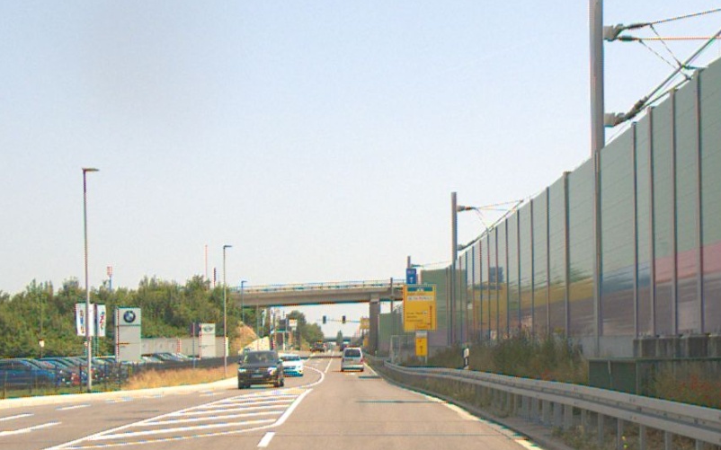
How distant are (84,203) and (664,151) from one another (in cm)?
3096

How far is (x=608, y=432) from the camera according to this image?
21.3 m

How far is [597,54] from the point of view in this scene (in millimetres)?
37821

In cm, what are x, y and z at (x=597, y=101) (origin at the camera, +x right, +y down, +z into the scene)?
(613, -302, 3772)

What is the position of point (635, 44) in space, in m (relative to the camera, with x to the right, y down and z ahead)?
(7.27, -4.55, 38.59)

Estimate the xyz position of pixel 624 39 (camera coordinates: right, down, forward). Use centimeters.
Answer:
(694, -463, 3836)

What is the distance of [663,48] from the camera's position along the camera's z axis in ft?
123

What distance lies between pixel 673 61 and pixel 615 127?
2.15 m

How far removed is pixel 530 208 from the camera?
50041mm

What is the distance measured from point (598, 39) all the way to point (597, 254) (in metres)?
5.34

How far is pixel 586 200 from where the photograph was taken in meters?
39.3

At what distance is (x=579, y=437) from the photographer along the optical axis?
835 inches

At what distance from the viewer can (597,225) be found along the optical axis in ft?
122

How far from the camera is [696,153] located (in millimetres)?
26700

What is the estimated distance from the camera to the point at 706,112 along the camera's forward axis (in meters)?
26.2

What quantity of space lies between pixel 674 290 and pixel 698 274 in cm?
175
